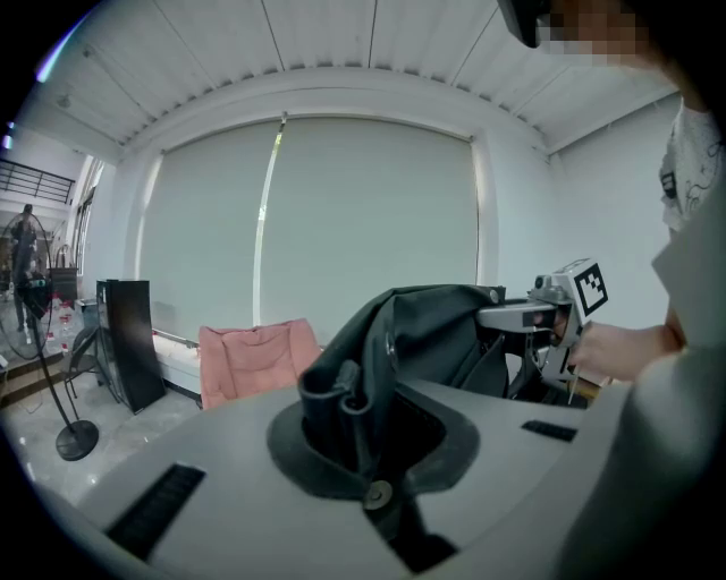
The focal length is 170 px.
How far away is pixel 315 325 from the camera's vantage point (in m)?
1.247

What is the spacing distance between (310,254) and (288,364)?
2.499 ft

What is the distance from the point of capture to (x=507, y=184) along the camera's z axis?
1004 mm

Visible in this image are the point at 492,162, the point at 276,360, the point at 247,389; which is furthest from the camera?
the point at 492,162

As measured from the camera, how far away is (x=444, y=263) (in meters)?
1.274

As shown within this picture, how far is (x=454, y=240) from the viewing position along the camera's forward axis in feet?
4.156

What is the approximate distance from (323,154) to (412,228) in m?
0.936

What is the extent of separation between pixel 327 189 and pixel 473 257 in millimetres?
1300

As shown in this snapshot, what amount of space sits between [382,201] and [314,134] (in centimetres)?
86.4

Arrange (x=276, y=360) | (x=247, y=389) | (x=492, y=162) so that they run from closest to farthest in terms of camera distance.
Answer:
(x=247, y=389) < (x=276, y=360) < (x=492, y=162)

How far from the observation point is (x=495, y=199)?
107.3 cm

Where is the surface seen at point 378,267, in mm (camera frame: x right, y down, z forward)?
(100, -154, 1244)

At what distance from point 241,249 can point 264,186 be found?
0.547 m

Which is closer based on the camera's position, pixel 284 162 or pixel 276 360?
pixel 276 360

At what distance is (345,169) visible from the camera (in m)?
1.178

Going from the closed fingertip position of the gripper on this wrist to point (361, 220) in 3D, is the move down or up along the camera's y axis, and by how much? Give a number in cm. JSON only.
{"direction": "up", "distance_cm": 56.2}

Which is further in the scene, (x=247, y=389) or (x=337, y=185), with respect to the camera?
(x=337, y=185)

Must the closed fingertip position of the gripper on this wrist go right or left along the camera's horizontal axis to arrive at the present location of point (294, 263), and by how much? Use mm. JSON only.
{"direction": "left", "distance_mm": 528}

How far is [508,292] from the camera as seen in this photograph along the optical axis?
1.039 metres

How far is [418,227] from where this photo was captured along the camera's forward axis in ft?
4.073

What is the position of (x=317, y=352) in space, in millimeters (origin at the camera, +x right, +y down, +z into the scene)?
(-283, 382, 965)

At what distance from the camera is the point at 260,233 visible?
117.3 centimetres

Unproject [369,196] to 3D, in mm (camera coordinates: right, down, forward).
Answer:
(35, -701, 1205)

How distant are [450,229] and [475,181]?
583 millimetres

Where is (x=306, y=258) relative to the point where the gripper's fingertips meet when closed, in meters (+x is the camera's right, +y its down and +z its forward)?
(-0.432, -0.275, 1.101)

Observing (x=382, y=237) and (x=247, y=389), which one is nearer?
(x=247, y=389)

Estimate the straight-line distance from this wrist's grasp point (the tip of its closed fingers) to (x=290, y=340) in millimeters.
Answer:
1027
